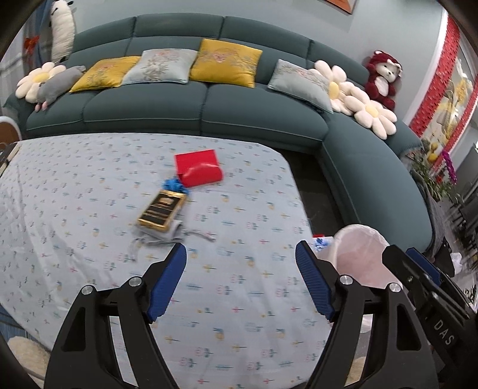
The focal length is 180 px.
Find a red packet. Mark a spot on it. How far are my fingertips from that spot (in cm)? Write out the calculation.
Where the fingertips would meet: at (239, 242), depth ≈ 13.1 cm
Red packet: at (198, 168), depth ≈ 36.3 cm
Forward = object depth - fingertip depth = 36.3 - 13.1 = 23.2 cm
Right of the fingertips ≈ -8.3 cm
Down from the fingertips ≈ -8.8 cm
Total distance = √(forward² + right² + down²) = √(23.2² + (-8.3)² + (-8.8)²) = 26.2 cm
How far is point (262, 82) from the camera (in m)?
1.134
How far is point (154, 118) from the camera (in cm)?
76.8
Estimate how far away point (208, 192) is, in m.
0.375
